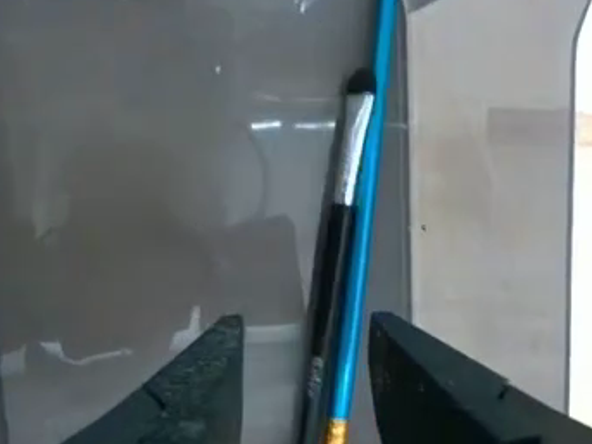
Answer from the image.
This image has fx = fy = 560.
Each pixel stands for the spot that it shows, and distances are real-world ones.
What is the direct line distance between point (245, 192) and point (442, 187)? Reply in plain English.
About 0.063 meters apart.
Please tell me the depth of point (164, 126) as seen from the camera. Reply in plain English.
About 0.149 meters from the camera.
Which object has the greater depth, point (309, 57) or point (577, 177)? Reply in plain English.
The more distant is point (577, 177).
How much distance separates the camera from point (577, 126)? Reply in plain English.
0.192 meters or so.
How far away from the viewer does point (245, 192) sit? Reply in plain English.
Somewhere near 0.157 meters.
From where this photo was taken, how far away is point (442, 187)? Reply in plain English.
The camera is 0.178 meters from point (442, 187).
how far away is point (52, 222) from the camera in this shot
Reply in plain English.
The depth is 0.142 meters.
